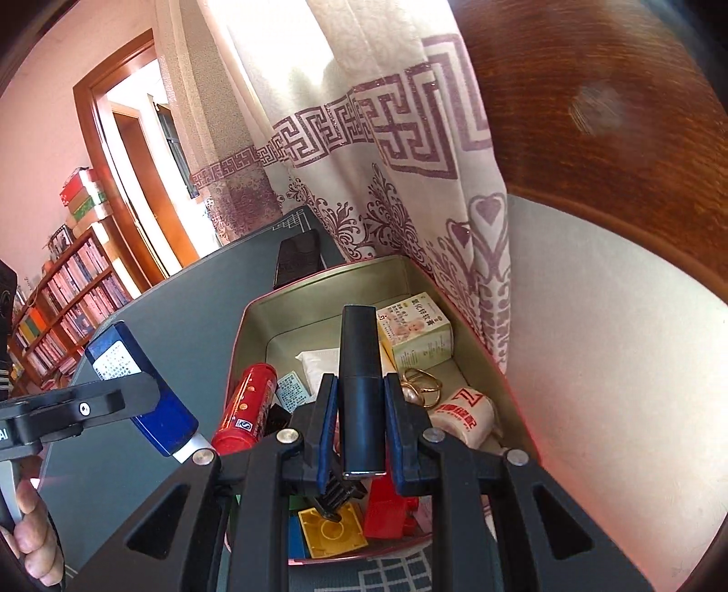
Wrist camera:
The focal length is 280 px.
Estimate the camera's range to point (530, 136).
Answer: 73 millimeters
From the camera's point of view, is point (342, 380) or point (473, 101) farther away?
Answer: Point (342, 380)
depth check: point (257, 367) beyond point (331, 192)? Write 1 for yes and 0 for no.
Answer: 0
Point (238, 220) vs point (147, 462): how much deeper into the scene is the first?
Answer: 433 millimeters
How far does point (473, 101) sit from point (530, 136)?
Answer: 24 millimeters
